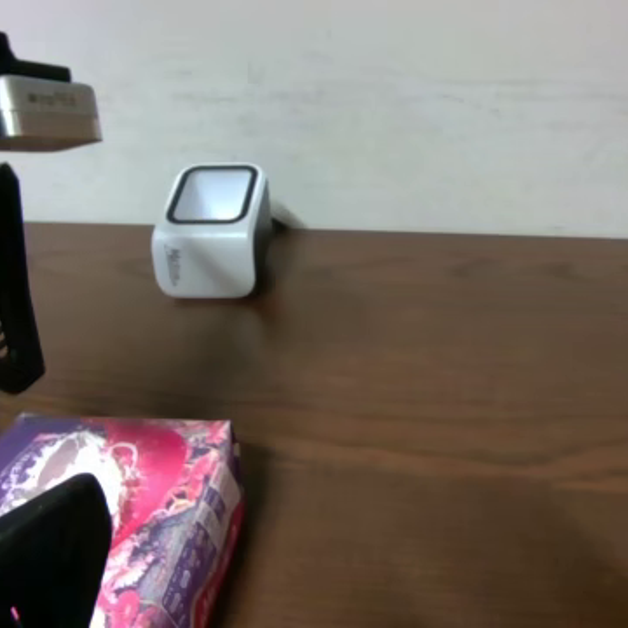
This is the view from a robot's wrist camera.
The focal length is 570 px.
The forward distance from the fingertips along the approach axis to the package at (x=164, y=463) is 128mm.
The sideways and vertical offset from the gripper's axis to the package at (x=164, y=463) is 97mm left and 94mm down.
